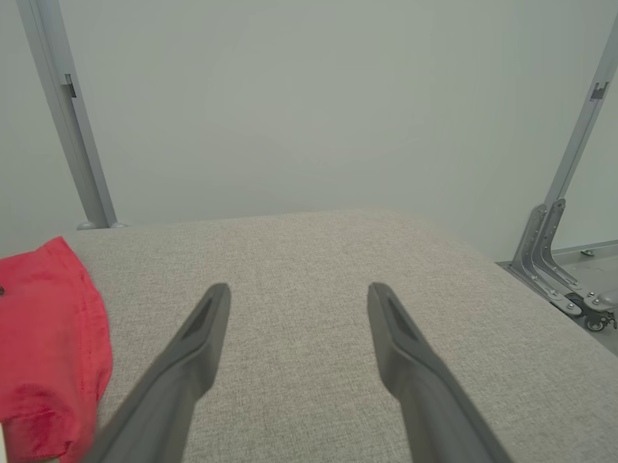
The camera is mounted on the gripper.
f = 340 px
Depth-wise, the surface at (35,438) or the surface at (121,345): which comes first?
=> surface at (35,438)
Of the surface at (535,342) and the surface at (442,288), which has the smaller depth?
=> surface at (535,342)
Say the depth of the surface at (86,66). Use cm. A rough figure will do. Just the number.
=> 52
Is the distance from the camera to the surface at (466,213) smaller than the distance from the camera to the surface at (346,136)? (Y/N)
=> N
